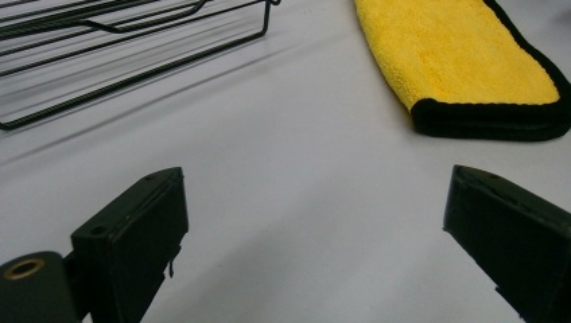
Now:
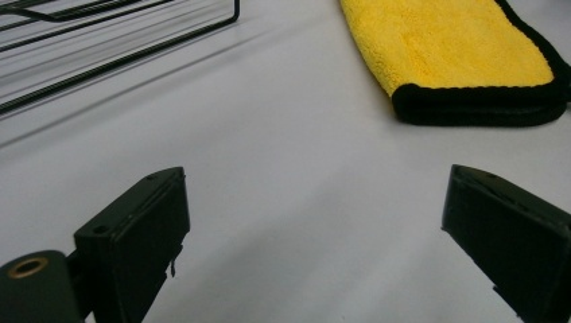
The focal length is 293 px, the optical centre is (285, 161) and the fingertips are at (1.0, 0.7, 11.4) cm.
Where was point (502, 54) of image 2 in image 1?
[512, 74]
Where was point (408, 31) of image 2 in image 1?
[424, 50]
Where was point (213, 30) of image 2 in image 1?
[242, 43]
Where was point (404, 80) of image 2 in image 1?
[423, 95]
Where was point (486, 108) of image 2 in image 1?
[498, 123]
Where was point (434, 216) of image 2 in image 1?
[437, 218]
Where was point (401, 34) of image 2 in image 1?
[418, 52]
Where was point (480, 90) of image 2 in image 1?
[492, 107]
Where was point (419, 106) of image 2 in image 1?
[436, 120]
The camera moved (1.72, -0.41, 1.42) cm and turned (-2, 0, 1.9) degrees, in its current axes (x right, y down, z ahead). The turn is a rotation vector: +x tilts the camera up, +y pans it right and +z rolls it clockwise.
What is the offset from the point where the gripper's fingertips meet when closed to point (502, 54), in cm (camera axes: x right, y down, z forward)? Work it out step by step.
Match in image 1: (512, 74)
Lens distortion: small
Without the rotation = (512, 74) rotated by (2, 0, -1.9) degrees = (511, 55)
Shift in x = 511 - 502 = 9 px, too small to triangulate
Depth ≈ 21.6 cm
Right of the camera ≈ 16.2 cm
Down from the camera ≈ -8.0 cm
From the fingertips = (right, down, depth) - fingertips = (16.2, -8.0, 21.6) - (1.0, 0.7, 11.4) = (15.2, -8.7, 10.2) cm
Would the fingertips close on that exact spot? no
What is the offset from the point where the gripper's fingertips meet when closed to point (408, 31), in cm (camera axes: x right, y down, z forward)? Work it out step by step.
Match in image 1: (424, 50)
Lens distortion: small
Without the rotation = (424, 50) rotated by (2, 0, -1.9) degrees = (422, 33)
Shift in x = 422 - 408 = 14 px
Pixels from centre = 422 - 285 = 137 px
Depth = (focal length · move right - pixels from centre · move ahead) / shift = (293 · 1.72 - 137 · 1.42) / 14 = (503.96 - 194.54) / 14 = 309.42 / 14 = 22.1 cm
Right of the camera = (x - centre x) · depth / focal length = (408 - 285) · 22.1 / 293 = 9.3 cm
Down from the camera = (y - centre y) · depth / focal length = (31 - 161) · 22.1 / 293 = -9.8 cm
From the fingertips = (right, down, depth) - fingertips = (9.3, -9.8, 22.1) - (1.0, 0.7, 11.4) = (8.3, -10.5, 10.7) cm
Would the fingertips close on that exact spot? no
